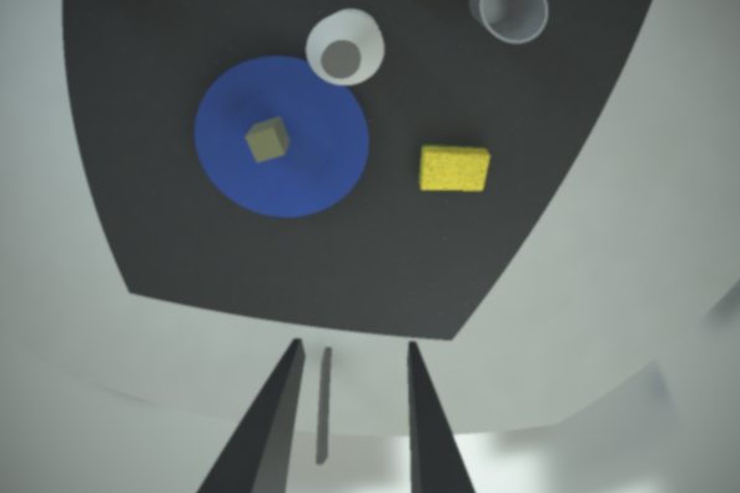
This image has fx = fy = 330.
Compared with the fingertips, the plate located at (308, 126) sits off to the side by 9.5 cm left.
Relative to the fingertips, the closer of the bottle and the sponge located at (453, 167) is the bottle.
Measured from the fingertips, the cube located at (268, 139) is 36.0 cm away.
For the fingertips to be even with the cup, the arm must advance 34.8 cm.
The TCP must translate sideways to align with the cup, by 16.8 cm right.
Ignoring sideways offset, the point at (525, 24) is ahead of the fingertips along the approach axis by 30.8 cm.
